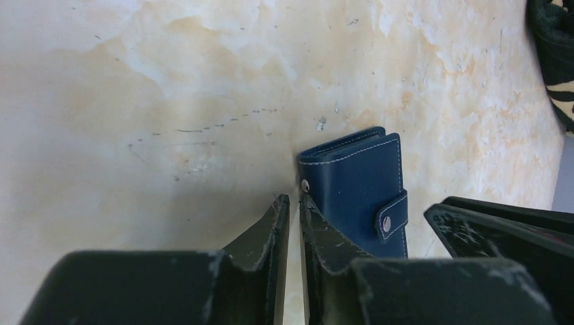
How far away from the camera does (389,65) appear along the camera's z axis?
0.646 feet

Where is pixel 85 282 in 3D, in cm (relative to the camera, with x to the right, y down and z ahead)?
(-2.2, 1.3, 3.1)

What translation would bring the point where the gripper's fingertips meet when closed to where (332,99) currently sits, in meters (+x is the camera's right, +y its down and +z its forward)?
(0.023, -0.056, 0.019)

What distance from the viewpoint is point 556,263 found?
0.120m

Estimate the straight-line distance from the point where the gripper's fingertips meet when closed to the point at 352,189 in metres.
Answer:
0.036

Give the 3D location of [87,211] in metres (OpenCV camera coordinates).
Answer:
(-0.072, 0.017, 0.102)

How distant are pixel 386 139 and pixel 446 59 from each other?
122 mm

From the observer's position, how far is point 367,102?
0.614 ft

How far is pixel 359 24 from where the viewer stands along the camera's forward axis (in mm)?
175

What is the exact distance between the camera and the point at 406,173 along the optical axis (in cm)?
22.3

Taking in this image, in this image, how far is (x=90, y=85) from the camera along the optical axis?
99mm

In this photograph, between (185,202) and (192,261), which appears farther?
(185,202)

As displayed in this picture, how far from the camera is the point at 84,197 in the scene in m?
0.101

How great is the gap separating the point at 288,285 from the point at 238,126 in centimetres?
9.2

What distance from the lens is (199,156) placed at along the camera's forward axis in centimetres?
12.4

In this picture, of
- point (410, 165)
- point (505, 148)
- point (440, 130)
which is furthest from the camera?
point (505, 148)

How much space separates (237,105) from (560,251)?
0.487 feet

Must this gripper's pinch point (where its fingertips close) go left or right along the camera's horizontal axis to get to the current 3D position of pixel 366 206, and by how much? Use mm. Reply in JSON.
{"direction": "right", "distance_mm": 44}

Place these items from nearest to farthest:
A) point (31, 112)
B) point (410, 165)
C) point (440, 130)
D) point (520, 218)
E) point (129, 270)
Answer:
1. point (129, 270)
2. point (31, 112)
3. point (520, 218)
4. point (410, 165)
5. point (440, 130)

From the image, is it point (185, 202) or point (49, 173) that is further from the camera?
point (185, 202)

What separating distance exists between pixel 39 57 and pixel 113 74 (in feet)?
0.065

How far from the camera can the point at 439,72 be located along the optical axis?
238 mm

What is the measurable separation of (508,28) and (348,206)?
312 millimetres

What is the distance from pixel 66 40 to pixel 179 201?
0.222ft

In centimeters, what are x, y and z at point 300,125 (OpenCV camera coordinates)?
(0.4, -2.0, 15.6)

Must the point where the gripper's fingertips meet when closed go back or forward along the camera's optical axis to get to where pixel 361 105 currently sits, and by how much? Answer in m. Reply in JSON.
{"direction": "forward", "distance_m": 0.034}

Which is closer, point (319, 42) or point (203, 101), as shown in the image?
point (203, 101)
